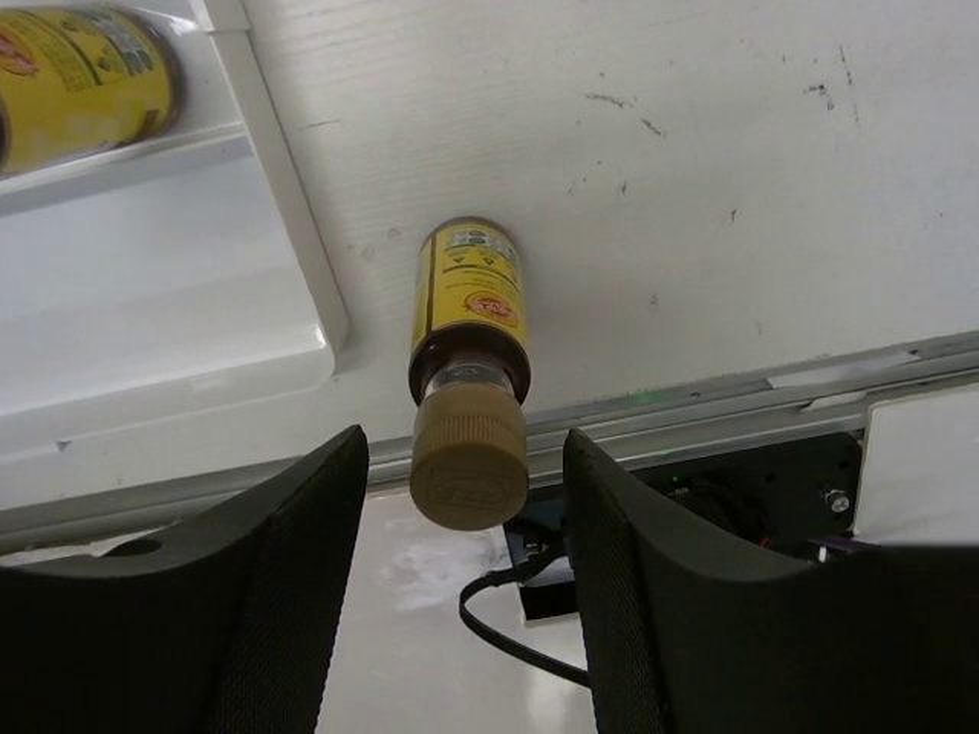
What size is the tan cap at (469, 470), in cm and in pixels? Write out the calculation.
Real size ≈ 3.5 cm
Edge pixels: (469, 384), (469, 529)
Size in the image = 529 - 384 = 145 px
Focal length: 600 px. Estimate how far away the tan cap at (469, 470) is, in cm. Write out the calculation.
Depth = focal length × real size / size in the image = 600 × 3.5 / 145 = 14.5 cm
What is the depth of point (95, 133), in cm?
17.4
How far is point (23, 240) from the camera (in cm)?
25.0
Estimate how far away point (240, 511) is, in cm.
9.2
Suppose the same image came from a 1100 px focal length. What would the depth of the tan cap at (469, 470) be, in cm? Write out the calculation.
Depth = focal length × real size / size in the image = 1100 × 3.5 / 145 = 26.6 cm
